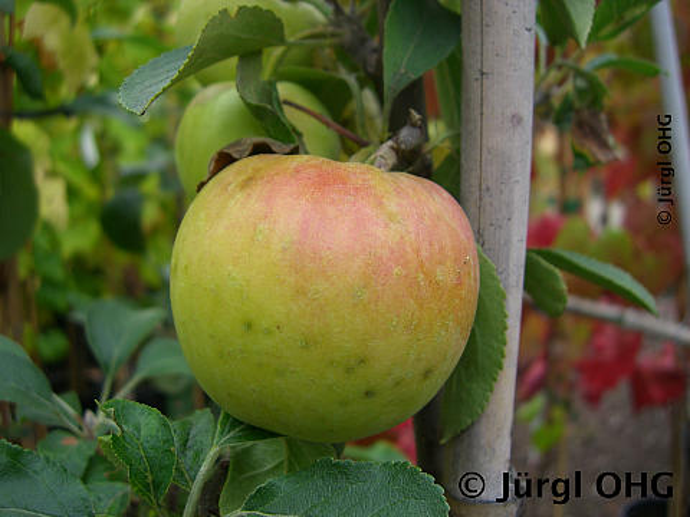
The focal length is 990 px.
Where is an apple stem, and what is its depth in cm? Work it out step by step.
Pixel: (329, 124)
Edges: (283, 101), (368, 144)
Apparent size = sqrt((368 - 283)^2 + (144 - 101)^2) = 95 px
True size: about 2.8 cm
Depth = focal length * true size / apparent size = 990 * 2.8 / 95 = 29.2 cm
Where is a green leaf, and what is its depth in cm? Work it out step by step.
Pixel: (477, 356)
Edges: (446, 441), (495, 267)
Apparent size = sqrt((495 - 446)^2 + (441 - 267)^2) = 181 px
True size: about 4.9 cm
Depth = focal length * true size / apparent size = 990 * 4.9 / 181 = 26.8 cm
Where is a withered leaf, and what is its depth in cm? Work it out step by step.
Pixel: (245, 152)
Edges: (197, 185), (296, 144)
Apparent size = sqrt((296 - 197)^2 + (185 - 144)^2) = 107 px
True size: about 2.9 cm
Depth = focal length * true size / apparent size = 990 * 2.9 / 107 = 26.8 cm
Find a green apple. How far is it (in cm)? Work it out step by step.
Pixel: (322, 293)
Edges: (170, 279), (475, 308)
Apparent size = sqrt((475 - 170)^2 + (308 - 279)^2) = 306 px
True size: about 7.4 cm
Depth = focal length * true size / apparent size = 990 * 7.4 / 306 = 23.9 cm
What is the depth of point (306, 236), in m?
0.234
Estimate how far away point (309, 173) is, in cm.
24.6
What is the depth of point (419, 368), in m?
0.245
